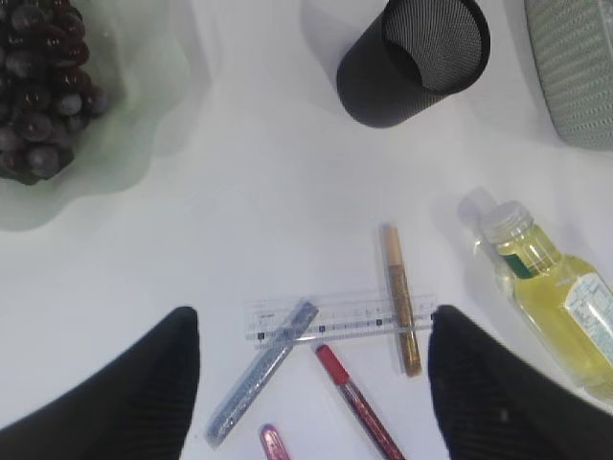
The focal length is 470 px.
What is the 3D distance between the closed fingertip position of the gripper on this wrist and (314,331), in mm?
272

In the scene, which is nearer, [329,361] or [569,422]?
[569,422]

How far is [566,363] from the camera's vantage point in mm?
435

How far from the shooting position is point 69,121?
320 mm

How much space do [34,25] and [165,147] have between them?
122 millimetres

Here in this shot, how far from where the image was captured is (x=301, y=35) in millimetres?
407

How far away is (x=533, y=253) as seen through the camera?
15.69 inches

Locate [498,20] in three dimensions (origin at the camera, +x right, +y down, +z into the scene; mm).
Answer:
(186, -188, 461)

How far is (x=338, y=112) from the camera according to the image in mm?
411

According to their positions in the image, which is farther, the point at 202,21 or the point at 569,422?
the point at 202,21

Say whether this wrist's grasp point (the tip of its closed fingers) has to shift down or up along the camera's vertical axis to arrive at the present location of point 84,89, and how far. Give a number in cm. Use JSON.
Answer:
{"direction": "up", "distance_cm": 11.4}

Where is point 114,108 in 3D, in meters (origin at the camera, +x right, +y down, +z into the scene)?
(-0.145, -0.080, 0.358)

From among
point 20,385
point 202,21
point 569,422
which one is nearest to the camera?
point 569,422

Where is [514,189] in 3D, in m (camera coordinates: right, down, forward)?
(0.198, -0.024, 0.451)

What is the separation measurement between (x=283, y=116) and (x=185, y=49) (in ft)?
0.31

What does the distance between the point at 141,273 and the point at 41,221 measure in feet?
0.28

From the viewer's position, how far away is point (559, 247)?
0.46 metres

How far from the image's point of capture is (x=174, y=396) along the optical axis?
10.0 centimetres

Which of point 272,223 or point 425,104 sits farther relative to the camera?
point 272,223

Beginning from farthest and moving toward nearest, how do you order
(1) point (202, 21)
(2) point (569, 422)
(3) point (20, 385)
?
(1) point (202, 21), (3) point (20, 385), (2) point (569, 422)

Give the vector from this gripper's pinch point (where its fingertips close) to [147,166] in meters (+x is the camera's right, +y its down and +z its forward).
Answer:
(-0.107, -0.063, 0.191)

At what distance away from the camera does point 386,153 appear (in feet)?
1.38

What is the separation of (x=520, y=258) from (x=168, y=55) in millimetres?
323

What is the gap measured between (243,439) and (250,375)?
4.9 cm

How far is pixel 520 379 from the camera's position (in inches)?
3.29

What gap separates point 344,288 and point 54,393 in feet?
0.75

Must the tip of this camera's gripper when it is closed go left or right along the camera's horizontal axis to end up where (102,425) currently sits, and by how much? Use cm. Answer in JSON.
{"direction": "left", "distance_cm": 3.2}
